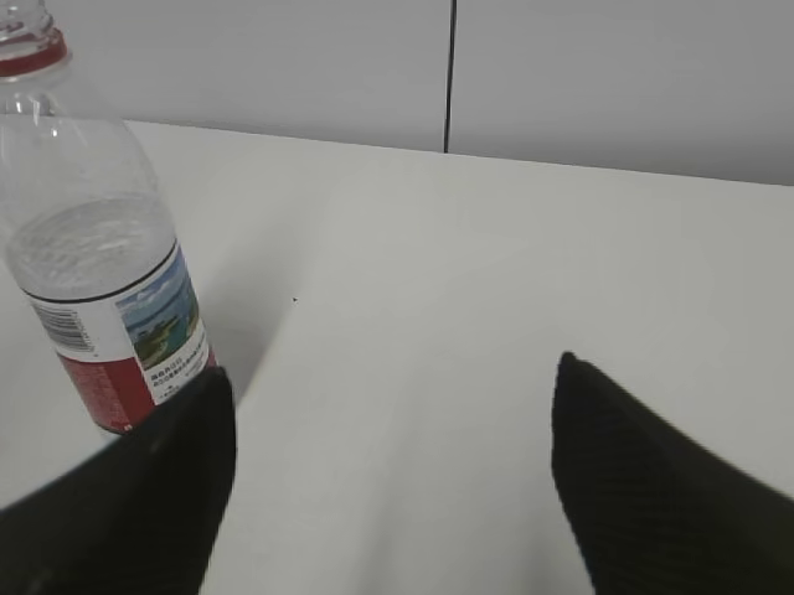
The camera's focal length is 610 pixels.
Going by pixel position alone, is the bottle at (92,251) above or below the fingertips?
The bottle at (92,251) appears above the fingertips in the picture.
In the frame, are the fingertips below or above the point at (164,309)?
The fingertips appear below the point at (164,309) in the frame.
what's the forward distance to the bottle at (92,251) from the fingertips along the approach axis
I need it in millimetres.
Something like 127 millimetres.
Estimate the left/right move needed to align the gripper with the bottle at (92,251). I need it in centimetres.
Estimate: 12 centimetres left.
